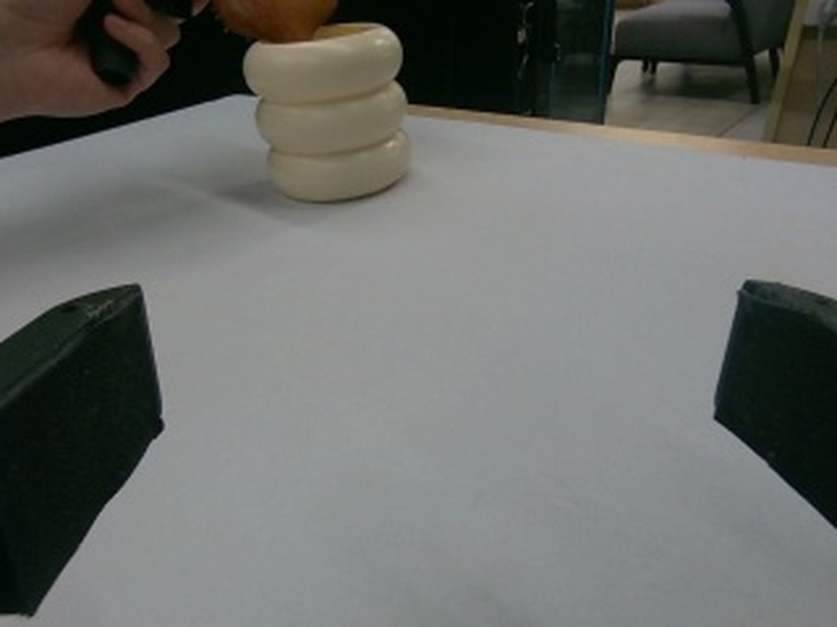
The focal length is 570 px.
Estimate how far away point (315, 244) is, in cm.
33.0
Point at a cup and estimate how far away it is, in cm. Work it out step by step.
Pixel: (330, 111)
Endpoints: (256, 120), (407, 105)
Apparent size = sqrt((407 - 256)^2 + (120 - 105)^2) = 152 px
Real size: about 9.8 cm
Depth = focal length * real size / apparent size = 570 * 9.8 / 152 = 36.8 cm
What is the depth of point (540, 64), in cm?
155.6
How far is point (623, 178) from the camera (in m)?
0.363
